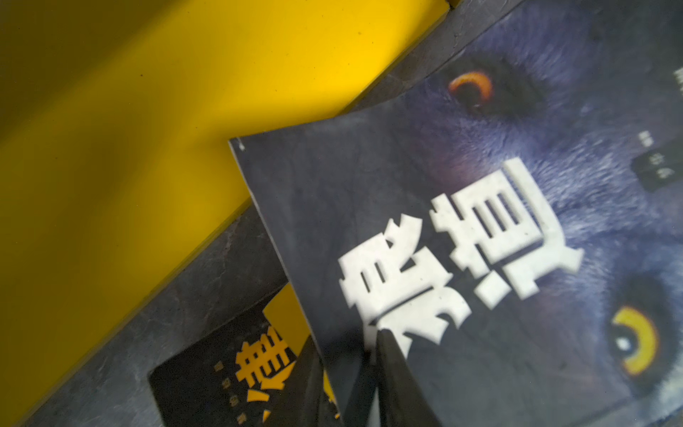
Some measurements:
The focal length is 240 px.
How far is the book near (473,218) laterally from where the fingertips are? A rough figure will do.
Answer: right: 2 in
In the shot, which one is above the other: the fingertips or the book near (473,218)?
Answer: the book near (473,218)
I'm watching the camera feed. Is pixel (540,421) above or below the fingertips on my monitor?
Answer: below
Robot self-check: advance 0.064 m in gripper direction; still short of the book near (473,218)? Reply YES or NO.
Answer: NO
